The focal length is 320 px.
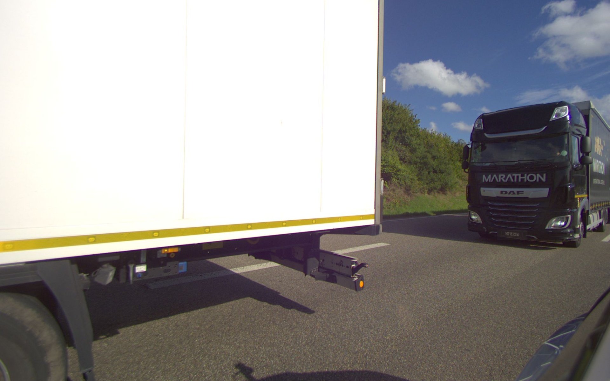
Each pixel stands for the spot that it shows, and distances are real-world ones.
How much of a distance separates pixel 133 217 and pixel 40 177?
46 cm

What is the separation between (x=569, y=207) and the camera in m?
7.74

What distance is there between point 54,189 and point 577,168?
32.7 ft

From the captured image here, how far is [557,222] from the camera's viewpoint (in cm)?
781

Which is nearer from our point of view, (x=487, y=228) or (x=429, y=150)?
(x=487, y=228)

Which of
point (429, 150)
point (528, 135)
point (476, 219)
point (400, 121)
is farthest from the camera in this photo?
point (429, 150)

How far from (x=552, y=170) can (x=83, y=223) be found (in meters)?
9.67

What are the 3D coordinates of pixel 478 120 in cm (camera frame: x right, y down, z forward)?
(529, -191, 938)

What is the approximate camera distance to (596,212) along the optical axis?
10.1m

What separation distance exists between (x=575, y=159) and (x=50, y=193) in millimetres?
10337

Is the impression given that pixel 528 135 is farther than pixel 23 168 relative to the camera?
Yes

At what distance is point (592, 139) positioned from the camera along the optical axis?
29.5 feet

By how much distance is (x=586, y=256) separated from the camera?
7.02 metres

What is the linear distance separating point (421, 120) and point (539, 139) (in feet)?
80.4

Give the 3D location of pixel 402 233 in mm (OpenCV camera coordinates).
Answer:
(3310, 1460, 10278)

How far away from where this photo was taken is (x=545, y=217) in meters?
7.89

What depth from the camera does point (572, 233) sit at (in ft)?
25.1

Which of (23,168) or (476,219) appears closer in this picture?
(23,168)

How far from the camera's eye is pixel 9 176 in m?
1.47

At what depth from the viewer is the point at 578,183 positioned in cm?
784

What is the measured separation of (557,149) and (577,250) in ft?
8.33

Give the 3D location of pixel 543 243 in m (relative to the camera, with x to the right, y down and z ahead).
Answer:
(6.70, 1.52, 8.70)

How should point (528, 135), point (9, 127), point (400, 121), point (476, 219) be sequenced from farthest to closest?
1. point (400, 121)
2. point (476, 219)
3. point (528, 135)
4. point (9, 127)
